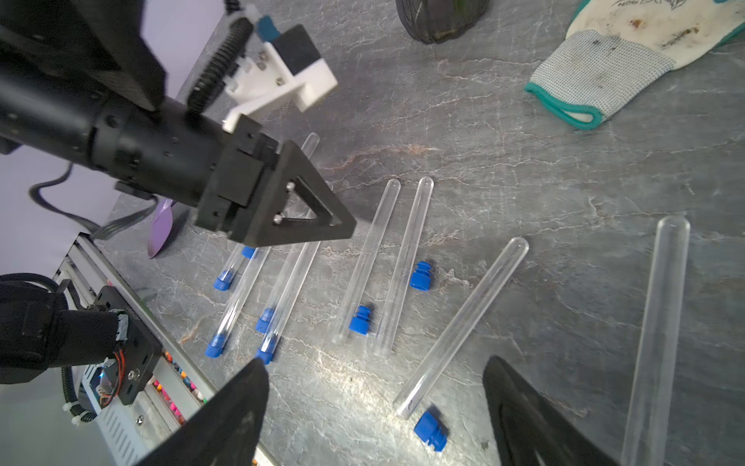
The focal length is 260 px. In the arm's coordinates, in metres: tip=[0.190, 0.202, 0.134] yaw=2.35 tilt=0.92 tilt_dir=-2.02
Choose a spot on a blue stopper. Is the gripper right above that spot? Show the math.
Blue stopper: at (428, 428)
Spot straight below the gripper: (441, 356)
Error right in the picture ≈ -0.010 m
Error up in the picture ≈ -0.040 m
Picture right, in the arm's axes = (cos(yaw), sin(yaw)) = (cos(2.35), sin(2.35)) = (-0.703, 0.711)
Picture up, in the arm's axes = (-sin(yaw), cos(yaw)) = (-0.711, -0.703)
Move = error right * picture right + error up * picture up = -0.010 * (-0.703, 0.711) + (-0.040) * (-0.711, -0.703) = (0.035, 0.021) m
New position = tip + move = (0.190, 0.202) + (0.035, 0.021) = (0.225, 0.223) m
Distance to move = sqrt(0.035^2 + 0.021^2) = 0.041 m
Lined up (within 0.02 m)? 0.041 >= 0.02, so no
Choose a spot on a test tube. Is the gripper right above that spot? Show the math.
Test tube: at (666, 319)
Spot straight below the gripper: (441, 356)
Error right in the picture ≈ 0.136 m
Error up in the picture ≈ 0.023 m
Picture right, in the arm's axes = (cos(yaw), sin(yaw)) = (cos(2.35), sin(2.35)) = (-0.703, 0.711)
Picture up, in the arm's axes = (-sin(yaw), cos(yaw)) = (-0.711, -0.703)
Move = error right * picture right + error up * picture up = 0.136 * (-0.703, 0.711) + 0.023 * (-0.711, -0.703) = (-0.112, 0.081) m
New position = tip + move = (0.190, 0.202) + (-0.112, 0.081) = (0.078, 0.283) m
Distance to move = sqrt((-0.112)^2 + 0.081^2) = 0.138 m
Lined up (within 0.02 m)? 0.138 >= 0.02, so no
